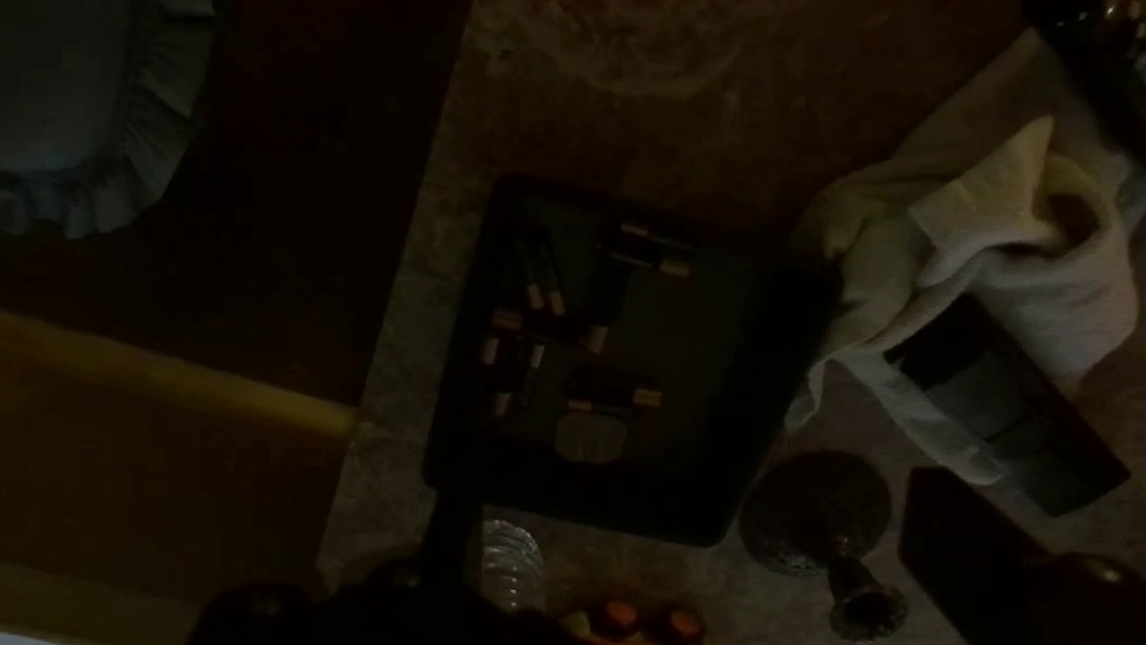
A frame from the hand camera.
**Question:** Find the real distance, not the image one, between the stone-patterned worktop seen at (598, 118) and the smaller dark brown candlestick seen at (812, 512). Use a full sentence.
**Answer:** The Euclidean distance from the stone-patterned worktop to the smaller dark brown candlestick measures 26.4 centimetres.

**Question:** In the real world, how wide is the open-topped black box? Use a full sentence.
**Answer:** The real-world width of the open-topped black box is close to 17.6 centimetres.

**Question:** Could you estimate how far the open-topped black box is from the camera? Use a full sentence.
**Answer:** From the lens, the open-topped black box is about 43.3 centimetres away.

